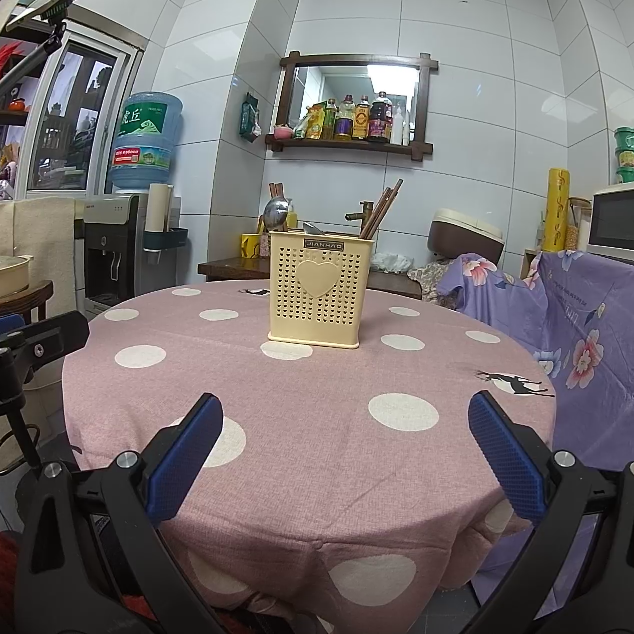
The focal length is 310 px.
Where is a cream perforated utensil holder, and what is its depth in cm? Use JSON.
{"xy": [320, 275], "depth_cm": 41.1}
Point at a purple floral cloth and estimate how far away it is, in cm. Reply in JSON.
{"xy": [609, 316], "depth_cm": 53.7}
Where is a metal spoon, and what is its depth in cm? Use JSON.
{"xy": [275, 210], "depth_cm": 40.3}
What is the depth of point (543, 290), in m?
0.950
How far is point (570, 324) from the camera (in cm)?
74.2
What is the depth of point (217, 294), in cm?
65.0
